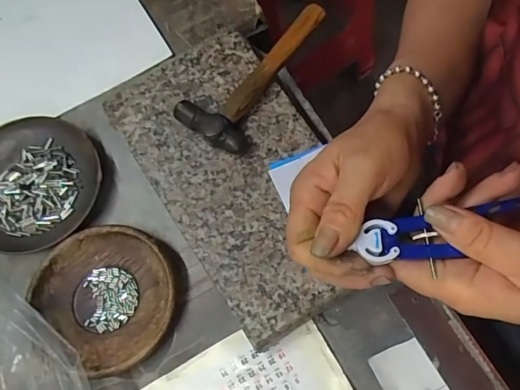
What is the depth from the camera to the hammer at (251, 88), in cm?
34.8
